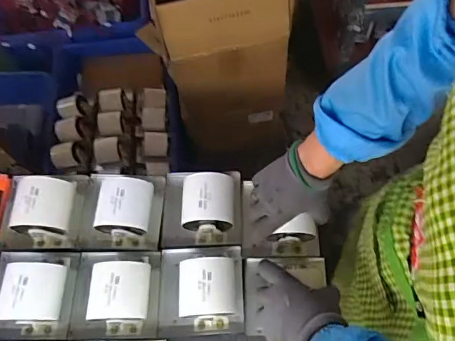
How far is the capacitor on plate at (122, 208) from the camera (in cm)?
63.4
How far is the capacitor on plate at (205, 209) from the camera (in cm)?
63.2
